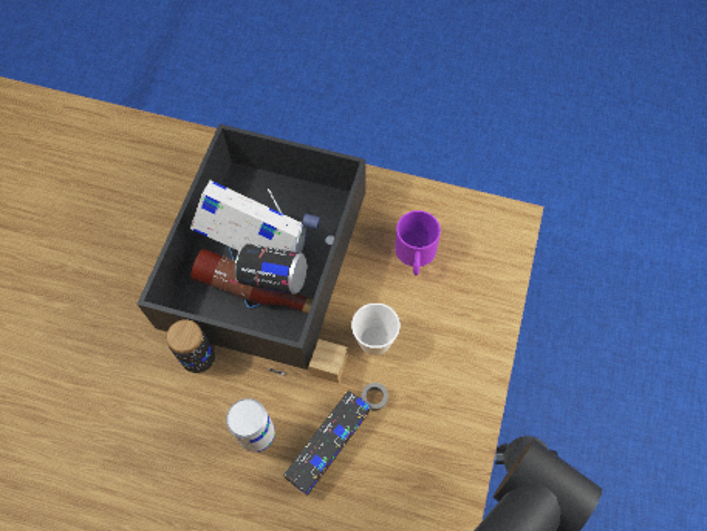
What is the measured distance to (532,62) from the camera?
2.446m

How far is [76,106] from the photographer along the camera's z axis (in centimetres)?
155.2

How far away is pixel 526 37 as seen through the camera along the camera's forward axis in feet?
8.189

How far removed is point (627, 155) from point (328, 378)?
150.4 cm

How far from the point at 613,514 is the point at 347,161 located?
1182 mm

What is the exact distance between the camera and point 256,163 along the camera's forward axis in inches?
57.26

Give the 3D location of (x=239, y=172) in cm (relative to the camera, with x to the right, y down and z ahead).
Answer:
(-24.0, -19.4, 146.8)

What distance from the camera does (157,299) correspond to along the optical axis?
127.0 cm

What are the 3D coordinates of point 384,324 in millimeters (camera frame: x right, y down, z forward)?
(58, 111, 1295)

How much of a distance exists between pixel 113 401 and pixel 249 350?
259 millimetres

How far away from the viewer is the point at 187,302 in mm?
1340

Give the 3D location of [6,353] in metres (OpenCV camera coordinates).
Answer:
(-0.641, 0.164, 1.303)

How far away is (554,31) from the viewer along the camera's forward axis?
8.229ft

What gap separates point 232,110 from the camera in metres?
2.364

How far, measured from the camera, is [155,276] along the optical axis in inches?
48.76
